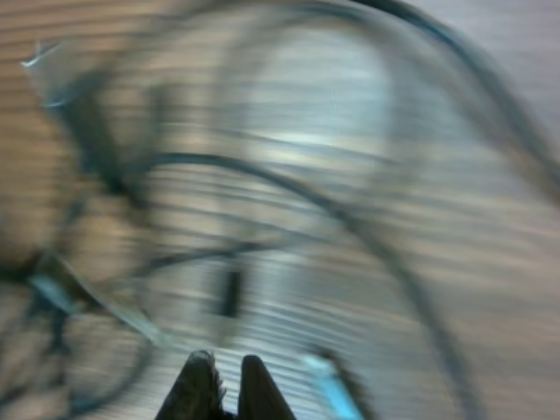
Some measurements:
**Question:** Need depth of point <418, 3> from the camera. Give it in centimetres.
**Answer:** 17.5 cm.

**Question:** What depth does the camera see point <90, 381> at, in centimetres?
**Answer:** 20.8 cm.

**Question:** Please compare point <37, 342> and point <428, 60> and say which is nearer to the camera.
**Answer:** Point <428, 60>.

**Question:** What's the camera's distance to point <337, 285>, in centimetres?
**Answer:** 18.7 cm.

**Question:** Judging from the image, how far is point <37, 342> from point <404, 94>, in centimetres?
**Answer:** 20.2 cm.

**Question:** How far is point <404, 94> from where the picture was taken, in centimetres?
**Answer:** 17.8 cm.

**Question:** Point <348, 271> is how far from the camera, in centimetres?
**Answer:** 18.6 cm.

